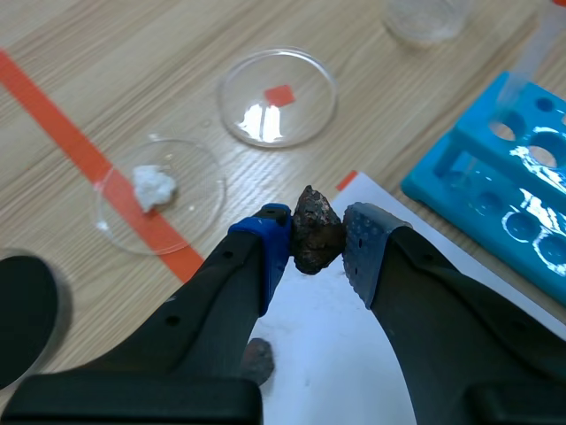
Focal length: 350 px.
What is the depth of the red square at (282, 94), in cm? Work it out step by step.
Physical size: about 2.2 cm
Edges: (266, 100), (292, 92)
Apparent size = sqrt((292 - 266)^2 + (100 - 92)^2) = 27 px
Depth = focal length * physical size / apparent size = 350 * 2.2 / 27 = 28.5 cm
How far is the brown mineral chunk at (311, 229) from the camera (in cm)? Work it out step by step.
Physical size: about 2.1 cm
Edges: (292, 228), (345, 232)
Apparent size = sqrt((345 - 292)^2 + (232 - 228)^2) = 53 px
Depth = focal length * physical size / apparent size = 350 * 2.1 / 53 = 13.9 cm
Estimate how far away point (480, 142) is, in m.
0.163
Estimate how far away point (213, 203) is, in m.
0.240
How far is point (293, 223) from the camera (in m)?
0.135
